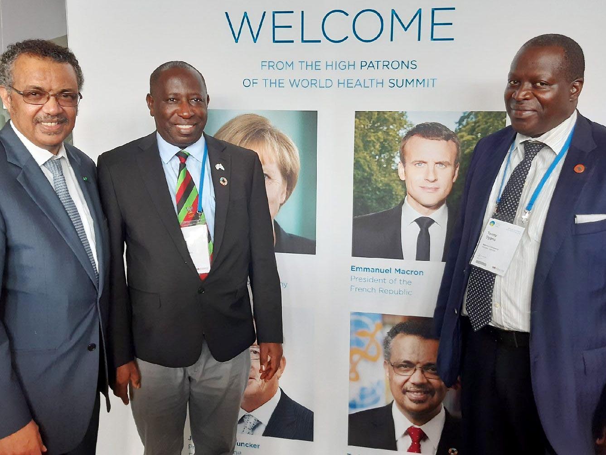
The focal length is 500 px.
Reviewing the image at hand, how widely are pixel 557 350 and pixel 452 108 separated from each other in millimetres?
1142

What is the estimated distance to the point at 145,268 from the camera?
6.55 ft

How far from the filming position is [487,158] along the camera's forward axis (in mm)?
2063

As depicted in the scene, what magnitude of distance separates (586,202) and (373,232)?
3.30 ft

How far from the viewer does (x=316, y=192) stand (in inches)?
99.1

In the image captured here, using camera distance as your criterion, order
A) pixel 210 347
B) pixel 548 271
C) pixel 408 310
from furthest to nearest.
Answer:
pixel 408 310 > pixel 210 347 > pixel 548 271

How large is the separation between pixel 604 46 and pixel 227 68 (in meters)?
1.68

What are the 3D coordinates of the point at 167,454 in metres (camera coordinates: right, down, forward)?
(-0.60, 1.01, 2.24)

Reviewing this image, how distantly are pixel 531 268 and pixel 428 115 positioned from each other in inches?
35.3

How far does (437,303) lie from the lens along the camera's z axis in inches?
88.1

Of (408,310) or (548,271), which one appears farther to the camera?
(408,310)

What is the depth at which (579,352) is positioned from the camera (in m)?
1.77

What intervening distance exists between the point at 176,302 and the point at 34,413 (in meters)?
0.61

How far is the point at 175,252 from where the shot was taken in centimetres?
197

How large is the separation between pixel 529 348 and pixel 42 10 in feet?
16.5

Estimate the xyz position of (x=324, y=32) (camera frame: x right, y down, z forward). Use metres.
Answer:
(0.10, -0.91, 2.36)

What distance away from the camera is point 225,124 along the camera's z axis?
2.55 m

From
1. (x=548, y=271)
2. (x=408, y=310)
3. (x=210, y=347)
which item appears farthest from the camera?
(x=408, y=310)

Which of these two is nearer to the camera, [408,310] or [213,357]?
[213,357]

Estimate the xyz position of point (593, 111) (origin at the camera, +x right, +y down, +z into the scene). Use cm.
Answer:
(124, -50, 217)

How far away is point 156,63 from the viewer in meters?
2.55

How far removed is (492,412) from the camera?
1987mm

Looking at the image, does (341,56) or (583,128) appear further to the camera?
(341,56)
